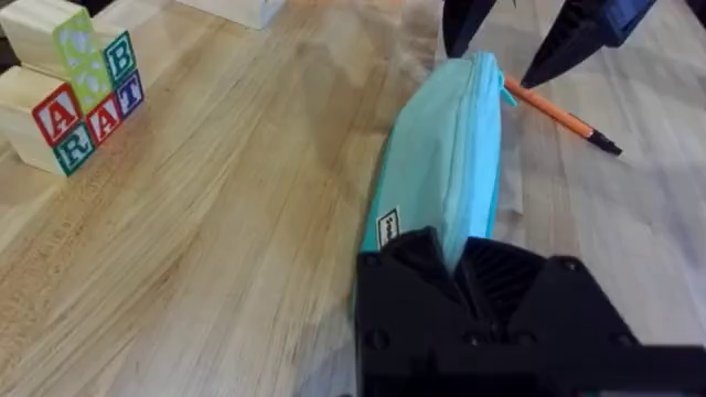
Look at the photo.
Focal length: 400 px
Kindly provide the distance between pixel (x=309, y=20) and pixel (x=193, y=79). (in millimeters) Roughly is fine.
157 mm
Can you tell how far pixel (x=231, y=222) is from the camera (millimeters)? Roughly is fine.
Around 266 mm.
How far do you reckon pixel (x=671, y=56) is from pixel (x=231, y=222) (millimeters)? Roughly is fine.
649 mm
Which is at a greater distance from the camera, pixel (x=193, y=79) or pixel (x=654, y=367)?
I think pixel (x=193, y=79).
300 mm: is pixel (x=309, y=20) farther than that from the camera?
yep
